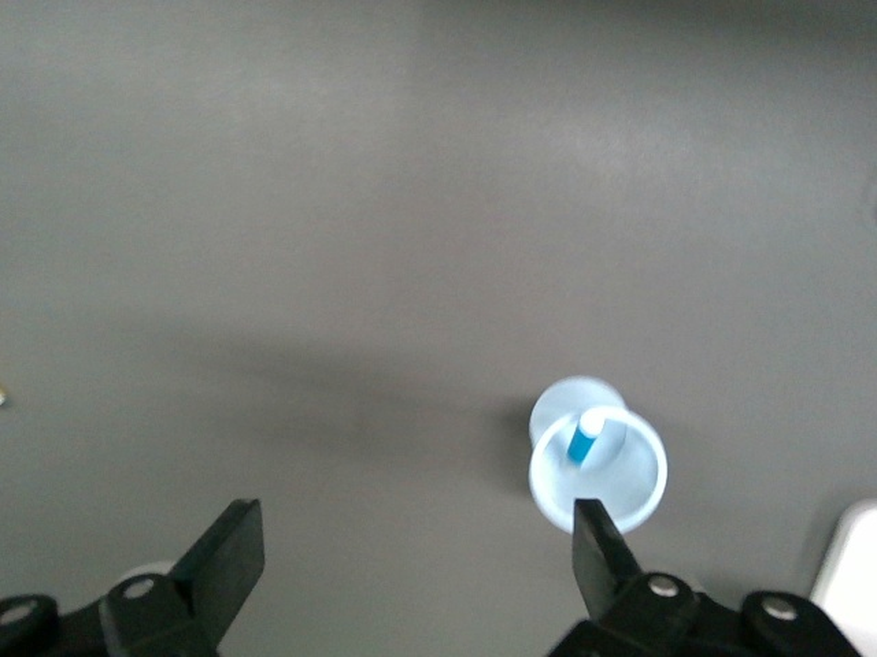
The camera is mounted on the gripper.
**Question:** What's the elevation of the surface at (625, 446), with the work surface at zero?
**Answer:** Approx. 36 mm

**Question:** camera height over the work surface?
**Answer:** Approx. 440 mm

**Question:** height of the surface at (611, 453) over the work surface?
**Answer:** Approx. 24 mm

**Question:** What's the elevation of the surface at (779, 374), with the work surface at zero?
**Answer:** Approx. 0 mm

